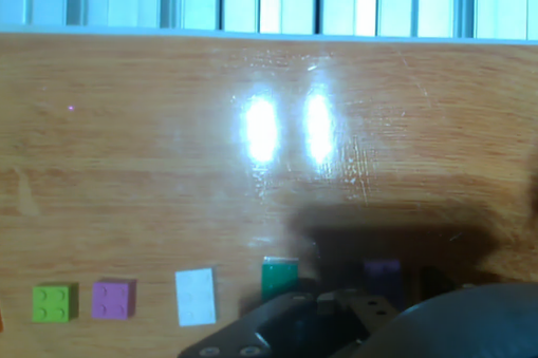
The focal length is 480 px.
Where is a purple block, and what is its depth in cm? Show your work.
Position in the image: (114, 293)
Opposite edges: (93, 298), (134, 300)
Span in the image = √((134 - 93)² + (300 - 298)²) = 41 px
True span ≈ 1.7 cm
Distance from the camera = focal length × true span / span in the image = 480 × 1.7 / 41 = 19.9 cm
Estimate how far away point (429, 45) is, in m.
0.224
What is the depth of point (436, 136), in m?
0.223
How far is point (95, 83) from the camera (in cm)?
22.4
